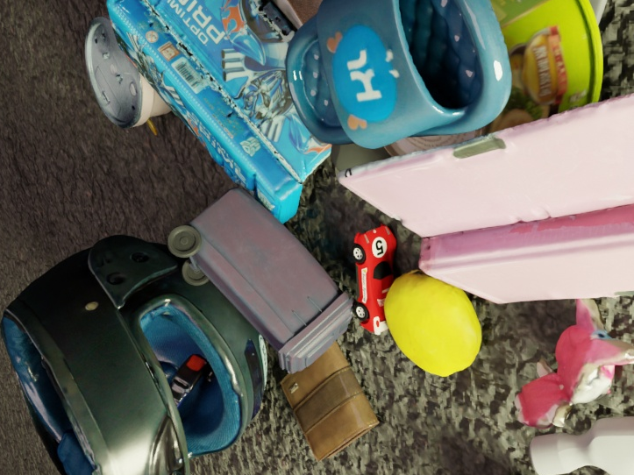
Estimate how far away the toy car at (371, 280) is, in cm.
69.5
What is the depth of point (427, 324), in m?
0.64
